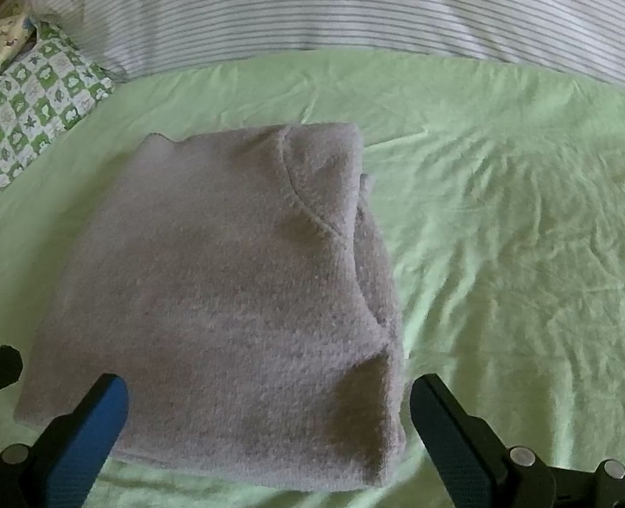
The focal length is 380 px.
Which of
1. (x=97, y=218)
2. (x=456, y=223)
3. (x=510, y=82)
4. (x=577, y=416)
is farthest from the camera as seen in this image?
(x=510, y=82)

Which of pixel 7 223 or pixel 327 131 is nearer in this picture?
pixel 327 131

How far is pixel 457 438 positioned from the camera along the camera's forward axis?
78 millimetres

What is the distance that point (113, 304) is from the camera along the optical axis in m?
0.187

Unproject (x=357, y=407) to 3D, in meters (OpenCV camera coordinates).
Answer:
(0.020, 0.064, 0.148)

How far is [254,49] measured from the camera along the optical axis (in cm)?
46.6

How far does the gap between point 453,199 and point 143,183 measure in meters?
0.256

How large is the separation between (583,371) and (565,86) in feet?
1.087

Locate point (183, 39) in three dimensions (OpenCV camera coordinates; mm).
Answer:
(-182, -325, 474)

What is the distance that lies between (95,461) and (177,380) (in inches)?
3.53

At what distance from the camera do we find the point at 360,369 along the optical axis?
0.161m

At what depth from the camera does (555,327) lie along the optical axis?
20.0 cm

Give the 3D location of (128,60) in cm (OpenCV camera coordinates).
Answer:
(-29.7, -33.3, 52.1)

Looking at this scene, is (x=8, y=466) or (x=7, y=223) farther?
(x=7, y=223)

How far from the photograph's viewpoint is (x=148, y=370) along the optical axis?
0.543 ft

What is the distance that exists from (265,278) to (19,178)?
22.21 inches

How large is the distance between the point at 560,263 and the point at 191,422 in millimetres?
261

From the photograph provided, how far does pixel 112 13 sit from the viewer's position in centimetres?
44.9

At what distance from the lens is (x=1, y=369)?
12.2 centimetres

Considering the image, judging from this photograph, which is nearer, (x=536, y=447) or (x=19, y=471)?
(x=19, y=471)

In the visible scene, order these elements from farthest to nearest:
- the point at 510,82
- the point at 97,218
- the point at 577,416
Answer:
the point at 510,82
the point at 97,218
the point at 577,416

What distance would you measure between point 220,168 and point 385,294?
176 millimetres

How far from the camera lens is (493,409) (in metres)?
0.179
